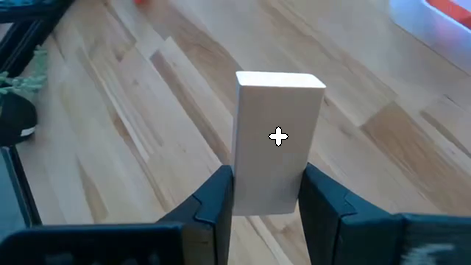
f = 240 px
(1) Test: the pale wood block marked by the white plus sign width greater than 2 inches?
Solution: Nope.
